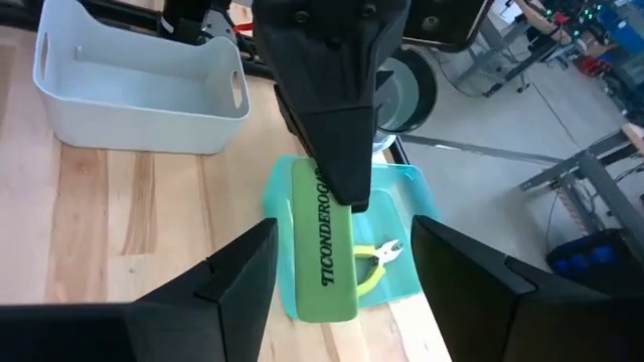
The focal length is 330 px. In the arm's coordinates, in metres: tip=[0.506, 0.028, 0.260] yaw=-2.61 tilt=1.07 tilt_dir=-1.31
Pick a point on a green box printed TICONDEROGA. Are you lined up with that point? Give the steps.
Green box printed TICONDEROGA: at (324, 250)
Going straight down, the gripper lands at: (341, 243)
Error right in the picture ≈ -0.004 m
Error up in the picture ≈ -0.002 m
Picture right, in the arm's axes = (cos(yaw), sin(yaw)) = (cos(-2.61), sin(-2.61)) = (-0.862, -0.507)
Picture up, in the arm's axes = (-sin(yaw), cos(yaw)) = (0.507, -0.862)
Move = error right × picture right + error up × picture up = -0.004 × (-0.862, -0.507) + (-0.002) × (0.507, -0.862) = (0.002, 0.004) m
Target = tip + move = (0.506, 0.028) + (0.002, 0.004) = (0.508, 0.032) m
Distance to move = √(0.002² + 0.004²) = 0.004 m
Lined up (within 0.02 m)? 0.004 < 0.02, so yes
